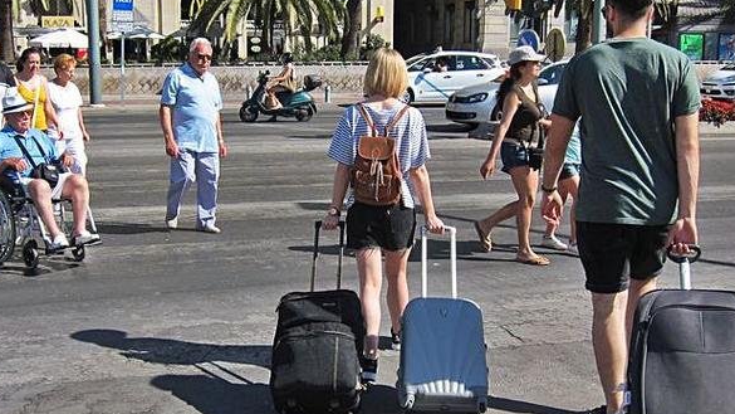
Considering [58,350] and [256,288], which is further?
[256,288]

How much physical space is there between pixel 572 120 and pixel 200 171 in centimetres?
564

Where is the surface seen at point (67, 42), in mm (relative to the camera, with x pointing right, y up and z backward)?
(-11942, 6545, -39384)

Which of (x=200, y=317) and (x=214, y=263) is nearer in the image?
(x=200, y=317)

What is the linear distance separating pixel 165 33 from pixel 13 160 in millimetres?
47540

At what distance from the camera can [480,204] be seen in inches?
464

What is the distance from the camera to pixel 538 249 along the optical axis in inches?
358

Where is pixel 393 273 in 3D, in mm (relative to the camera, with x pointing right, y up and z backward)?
(146, -370, -5532)

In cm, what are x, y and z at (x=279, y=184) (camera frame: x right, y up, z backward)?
(-117, 30, -1322)

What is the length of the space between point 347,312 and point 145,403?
1.14 m

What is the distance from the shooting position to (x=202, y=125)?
30.7ft

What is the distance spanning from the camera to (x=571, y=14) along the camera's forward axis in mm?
47517

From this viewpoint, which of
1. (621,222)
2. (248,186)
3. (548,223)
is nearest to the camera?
(621,222)

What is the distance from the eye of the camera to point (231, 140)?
64.2 feet

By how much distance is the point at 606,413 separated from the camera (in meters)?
4.55

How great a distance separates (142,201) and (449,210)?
11.7 ft

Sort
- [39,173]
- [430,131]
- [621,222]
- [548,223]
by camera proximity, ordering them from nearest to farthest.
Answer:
[621,222] → [39,173] → [548,223] → [430,131]

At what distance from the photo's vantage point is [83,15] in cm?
5328

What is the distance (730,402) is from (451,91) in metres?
28.6

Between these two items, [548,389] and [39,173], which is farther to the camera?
[39,173]

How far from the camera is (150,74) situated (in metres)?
36.6

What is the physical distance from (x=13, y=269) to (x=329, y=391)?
4.32 m

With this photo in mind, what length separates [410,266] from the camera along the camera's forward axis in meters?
8.39
